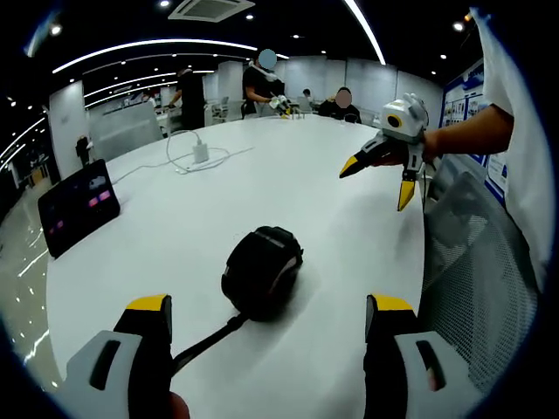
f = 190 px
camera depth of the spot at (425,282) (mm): 218
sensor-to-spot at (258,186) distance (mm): 416
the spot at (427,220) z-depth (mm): 341
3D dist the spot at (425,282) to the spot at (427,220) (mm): 198
